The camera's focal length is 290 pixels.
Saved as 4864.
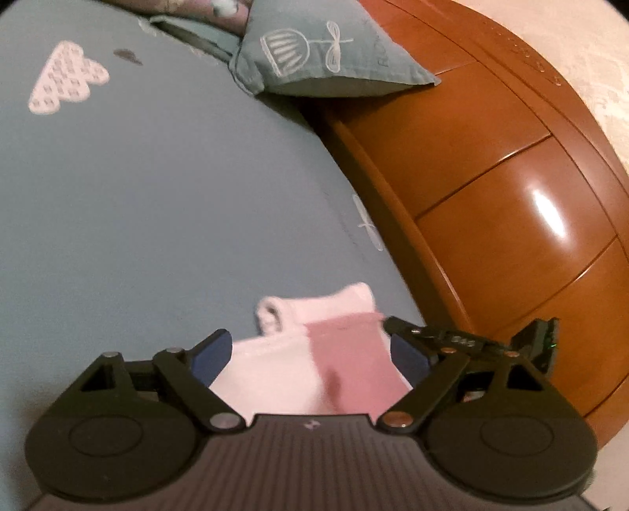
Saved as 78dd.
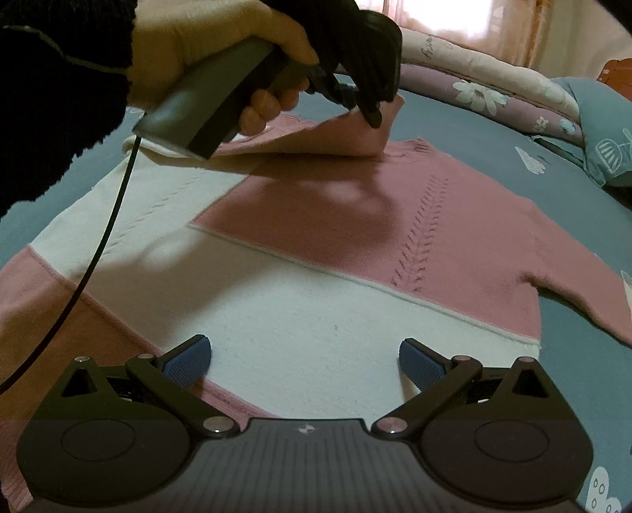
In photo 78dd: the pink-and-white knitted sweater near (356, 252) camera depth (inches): 8.2
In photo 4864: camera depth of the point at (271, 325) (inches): 7.3
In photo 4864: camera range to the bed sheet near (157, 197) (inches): 6.8
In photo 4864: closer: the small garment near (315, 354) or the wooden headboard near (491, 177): small garment
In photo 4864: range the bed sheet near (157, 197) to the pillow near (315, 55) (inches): 16.8
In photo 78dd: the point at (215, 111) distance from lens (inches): 5.2
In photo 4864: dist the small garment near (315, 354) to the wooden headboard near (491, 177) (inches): 17.9
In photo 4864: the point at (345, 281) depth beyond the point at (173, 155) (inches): 4.1
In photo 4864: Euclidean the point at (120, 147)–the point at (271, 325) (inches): 6.5
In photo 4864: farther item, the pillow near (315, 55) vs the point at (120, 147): pillow near (315, 55)
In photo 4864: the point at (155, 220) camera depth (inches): 6.3
